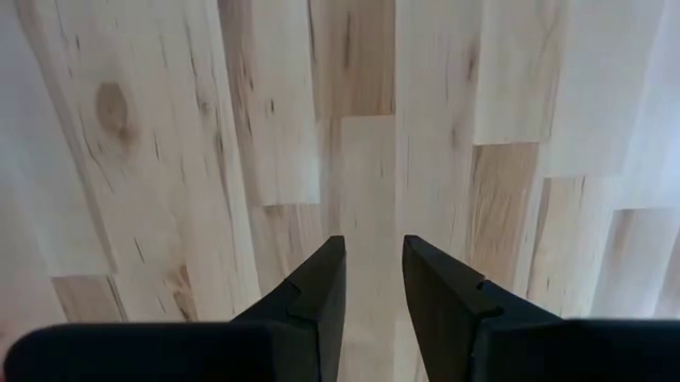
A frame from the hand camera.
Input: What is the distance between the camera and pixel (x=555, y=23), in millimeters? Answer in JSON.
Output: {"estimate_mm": 174}
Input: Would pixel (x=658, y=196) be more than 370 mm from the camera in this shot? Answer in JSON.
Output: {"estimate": false}
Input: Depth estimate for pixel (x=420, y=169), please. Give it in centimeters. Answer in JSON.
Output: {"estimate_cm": 19.9}
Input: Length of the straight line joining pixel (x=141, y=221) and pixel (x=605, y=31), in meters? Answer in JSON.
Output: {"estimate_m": 0.277}
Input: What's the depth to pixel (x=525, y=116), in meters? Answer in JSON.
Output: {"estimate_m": 0.190}
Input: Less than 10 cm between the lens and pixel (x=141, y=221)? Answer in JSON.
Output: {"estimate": false}
